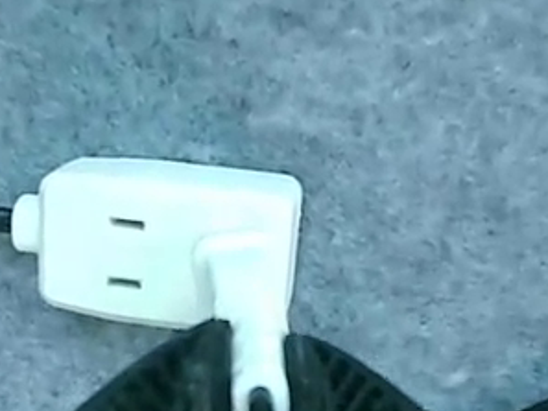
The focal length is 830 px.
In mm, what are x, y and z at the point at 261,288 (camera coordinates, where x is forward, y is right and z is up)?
(139, -2, -14)

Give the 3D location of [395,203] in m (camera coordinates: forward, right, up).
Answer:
(0.165, 0.024, 0.000)

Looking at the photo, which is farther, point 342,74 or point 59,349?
point 59,349

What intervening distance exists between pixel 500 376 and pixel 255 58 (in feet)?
0.272

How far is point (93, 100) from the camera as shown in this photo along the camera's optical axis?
169mm

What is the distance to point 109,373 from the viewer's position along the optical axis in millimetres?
187

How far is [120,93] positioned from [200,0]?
0.081 ft

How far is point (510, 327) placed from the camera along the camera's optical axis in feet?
0.553

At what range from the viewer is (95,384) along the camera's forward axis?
188mm

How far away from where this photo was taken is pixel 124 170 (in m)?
0.159

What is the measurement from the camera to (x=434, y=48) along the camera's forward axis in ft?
0.510

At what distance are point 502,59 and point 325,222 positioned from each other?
47 mm

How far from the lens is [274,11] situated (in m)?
0.158

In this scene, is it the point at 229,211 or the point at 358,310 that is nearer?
the point at 229,211

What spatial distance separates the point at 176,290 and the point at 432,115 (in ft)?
0.195

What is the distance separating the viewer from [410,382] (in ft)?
0.576

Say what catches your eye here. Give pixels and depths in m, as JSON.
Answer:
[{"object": "white two-prong plug", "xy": [244, 299], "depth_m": 0.136}, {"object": "small white outlet block", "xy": [152, 240], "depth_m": 0.156}]
